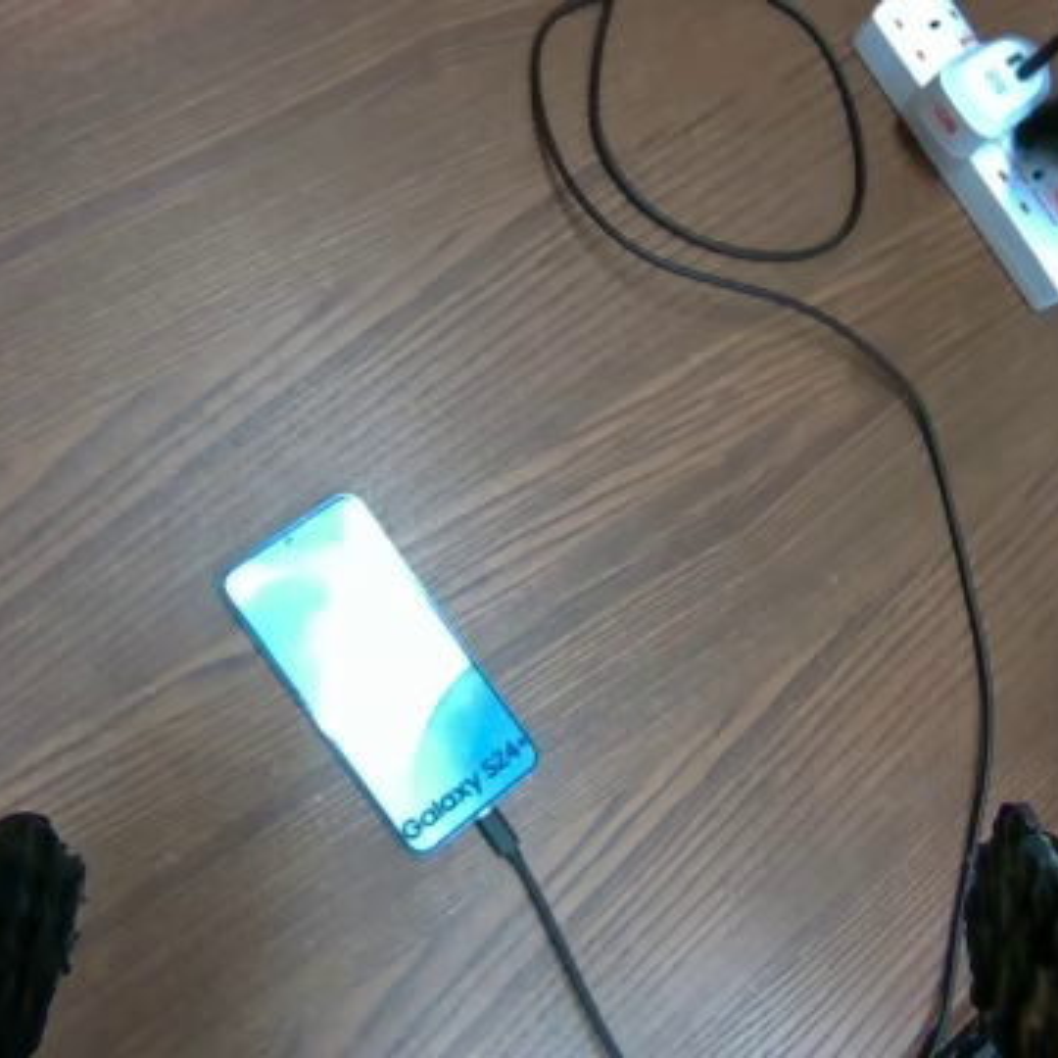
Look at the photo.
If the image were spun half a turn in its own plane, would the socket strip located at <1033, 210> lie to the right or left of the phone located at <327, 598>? left
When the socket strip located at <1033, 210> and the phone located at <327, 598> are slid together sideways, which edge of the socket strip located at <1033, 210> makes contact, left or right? left
